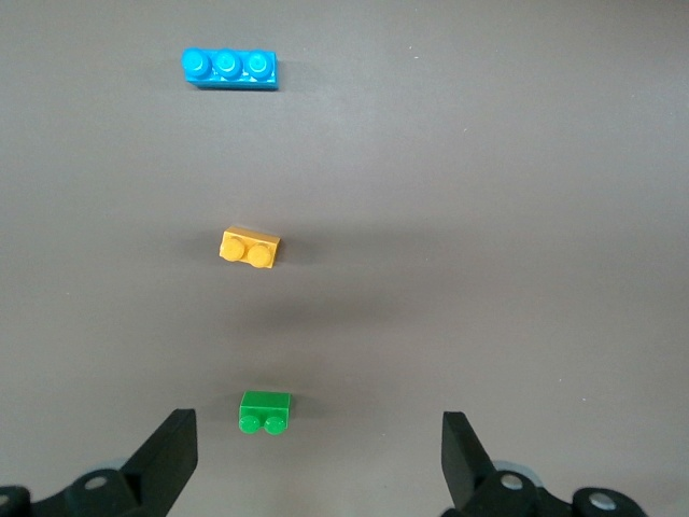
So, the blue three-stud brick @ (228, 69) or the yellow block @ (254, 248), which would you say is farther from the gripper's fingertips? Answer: blue three-stud brick
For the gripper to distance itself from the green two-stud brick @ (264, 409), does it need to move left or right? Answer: right
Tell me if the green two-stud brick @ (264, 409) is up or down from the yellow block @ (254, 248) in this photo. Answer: down
